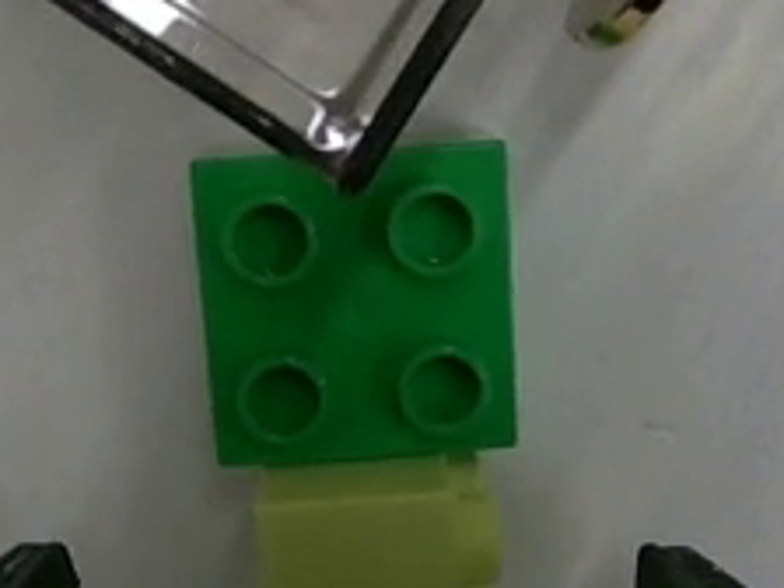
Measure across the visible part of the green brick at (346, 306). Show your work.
Physical span ≈ 3.0 cm
Endpoints: (203, 315), (507, 296)
Span in the image = √((507 - 203)² + (315 - 296)²) = 305 px
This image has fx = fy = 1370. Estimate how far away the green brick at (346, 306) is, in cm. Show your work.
Depth = focal length × physical span / span in the image = 1370 × 3.0 / 305 = 13.5 cm
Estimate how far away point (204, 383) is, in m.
0.158
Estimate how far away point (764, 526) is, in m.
0.165
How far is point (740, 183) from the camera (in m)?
0.154
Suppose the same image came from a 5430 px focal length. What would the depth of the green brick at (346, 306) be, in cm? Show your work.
Depth = focal length × physical span / span in the image = 5430 × 3.0 / 305 = 53.4 cm
